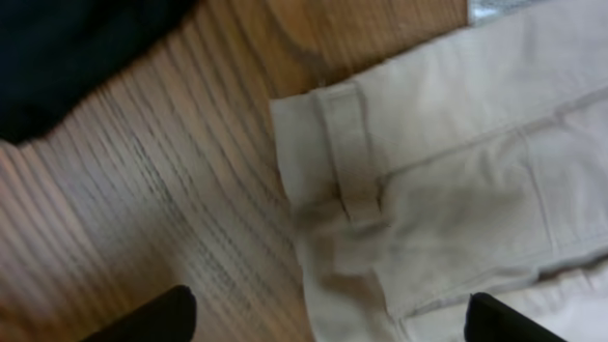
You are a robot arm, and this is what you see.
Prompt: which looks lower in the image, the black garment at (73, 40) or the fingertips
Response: The fingertips

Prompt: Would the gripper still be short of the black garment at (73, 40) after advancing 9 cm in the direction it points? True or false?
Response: False

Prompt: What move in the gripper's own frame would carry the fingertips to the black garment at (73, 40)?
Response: Left 9.1 cm, up 6.7 cm, forward 5.7 cm

